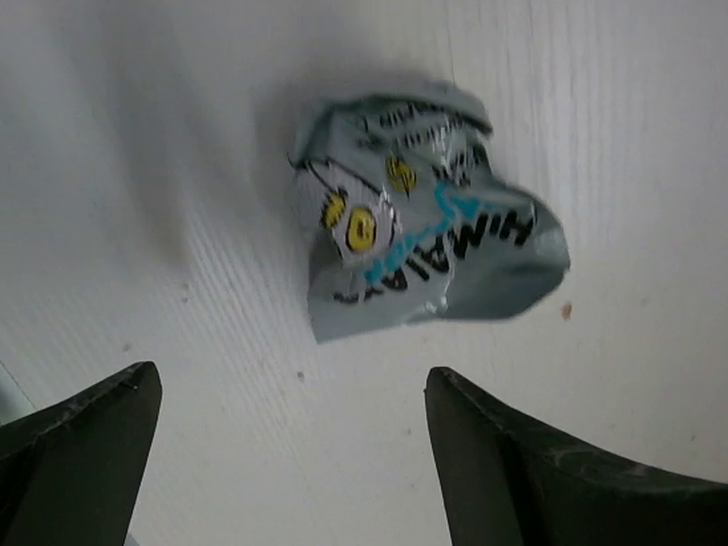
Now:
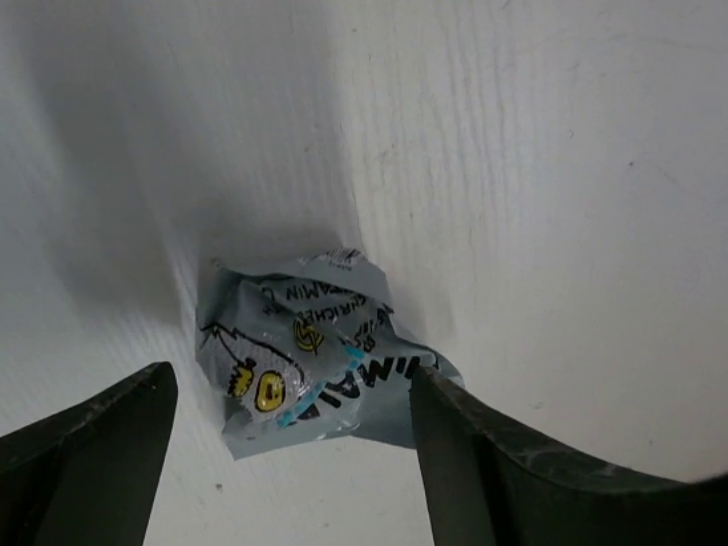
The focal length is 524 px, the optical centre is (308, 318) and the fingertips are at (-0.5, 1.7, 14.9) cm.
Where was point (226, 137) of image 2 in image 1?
out of view
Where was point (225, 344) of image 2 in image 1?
[317, 174]
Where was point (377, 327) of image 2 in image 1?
[473, 167]
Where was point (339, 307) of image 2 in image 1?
[435, 126]
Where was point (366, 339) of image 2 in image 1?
[462, 175]
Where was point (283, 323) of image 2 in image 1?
[376, 156]
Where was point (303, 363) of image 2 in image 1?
[395, 203]
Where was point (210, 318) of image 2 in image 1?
[303, 152]
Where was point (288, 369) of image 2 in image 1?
[380, 206]
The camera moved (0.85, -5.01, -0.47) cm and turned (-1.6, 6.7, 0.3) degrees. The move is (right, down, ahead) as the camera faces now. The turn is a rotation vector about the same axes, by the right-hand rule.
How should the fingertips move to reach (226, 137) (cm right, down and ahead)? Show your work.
Match in image 1: out of view, so can't triangulate
Depth ≈ 13.6 cm
Right of the camera = (x - centre x) · depth / focal length = (226 - 308) · 13.6 / 524 = -2.1 cm
Down from the camera = (y - centre y) · depth / focal length = (137 - 318) · 13.6 / 524 = -4.7 cm
From the fingertips = (right, down, depth) - fingertips = (-2.1, -4.7, 13.6) - (-0.5, 1.7, 14.9) = (-1.6, -6.4, -1.3) cm
Would the fingertips close on that exact spot? no
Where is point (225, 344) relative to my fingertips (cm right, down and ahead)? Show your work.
Match in image 1: (317, 174)
Lens distortion: small
With the camera's turn undone = (317, 174) rotated by (1.6, -6.7, -0.3) degrees = (255, 157)
Parallax in y = 157 - 344 = -187 px
Pixels from centre = 157 - 318 = -161 px
Depth = (focal length · move down - pixels from centre · move ahead) / parallax = (524 · (-5.01) - (-161) · (-0.47)) / (-187) = (-2625.24 - 75.67) / (-187) = -2700.91 / (-187) = 14.4 cm
Right of the camera = (x - centre x) · depth / focal length = (225 - 308) · 14.4 / 524 = -2.3 cm
Down from the camera = (y - centre y) · depth / focal length = (344 - 318) · 14.4 / 524 = 0.7 cm
From the fingertips = (right, down, depth) - fingertips = (-2.3, 0.7, 14.4) - (-0.5, 1.7, 14.9) = (-1.8, -1.0, -0.5) cm
Would the fingertips close on that exact spot? yes
